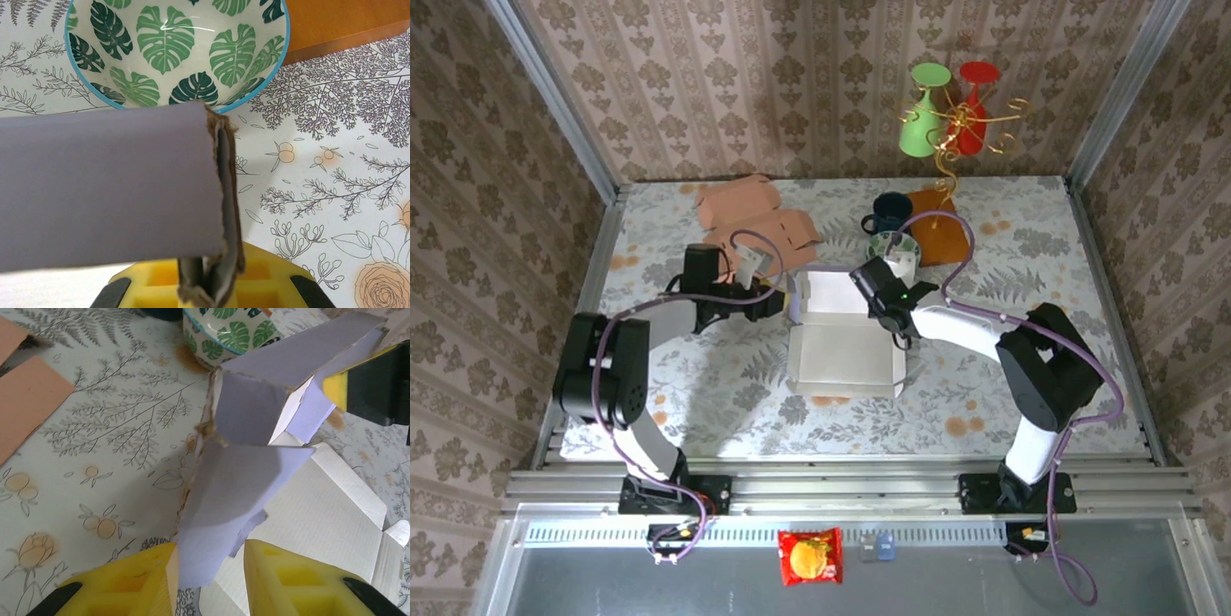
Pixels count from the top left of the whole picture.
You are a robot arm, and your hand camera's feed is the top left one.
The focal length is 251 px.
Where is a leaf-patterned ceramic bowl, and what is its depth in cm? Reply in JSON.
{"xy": [180, 51], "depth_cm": 18.3}
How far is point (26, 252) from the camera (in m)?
0.044
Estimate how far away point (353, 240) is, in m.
0.160
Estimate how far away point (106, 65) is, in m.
0.151
